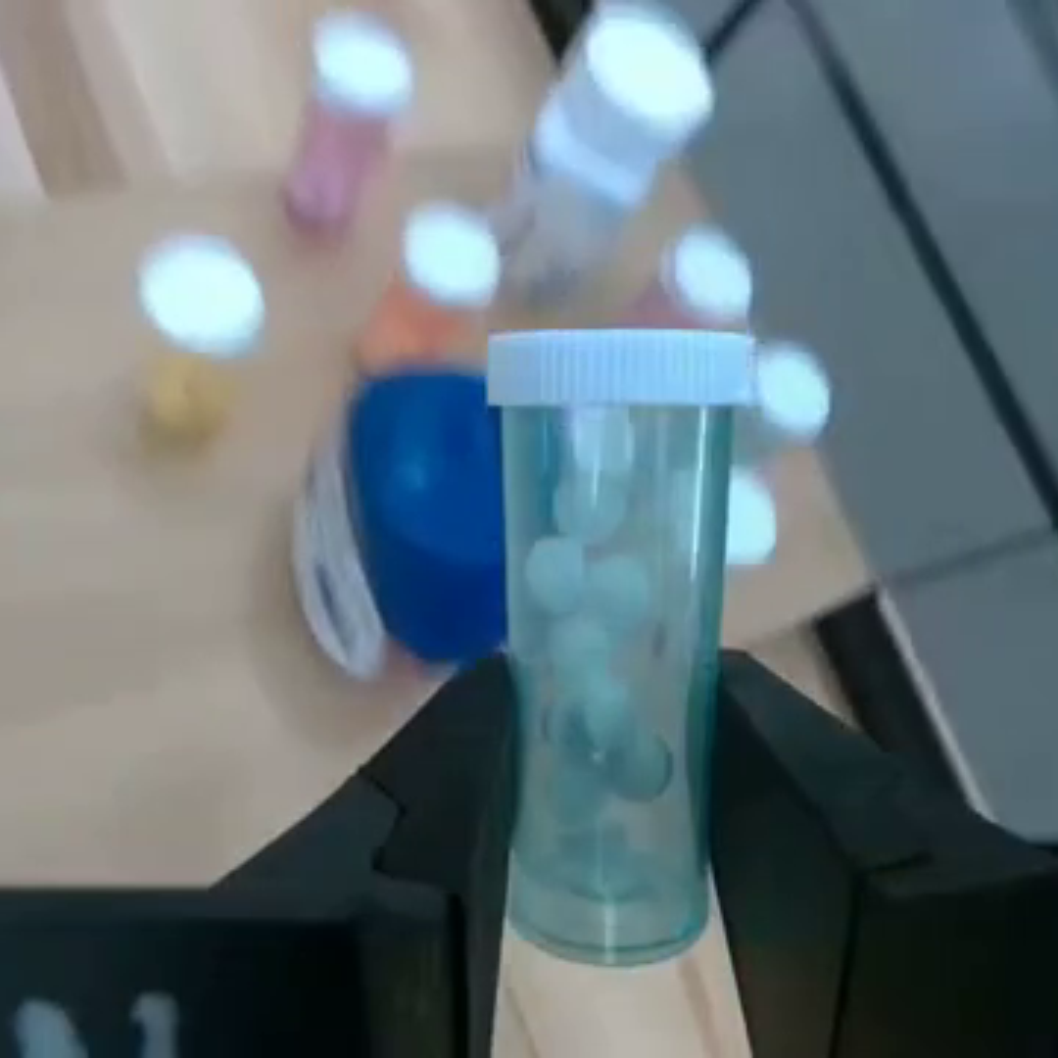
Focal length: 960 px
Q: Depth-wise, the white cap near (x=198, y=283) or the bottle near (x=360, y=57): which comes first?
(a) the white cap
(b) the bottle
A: (a)
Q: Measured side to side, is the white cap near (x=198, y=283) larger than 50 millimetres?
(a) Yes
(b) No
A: (b)
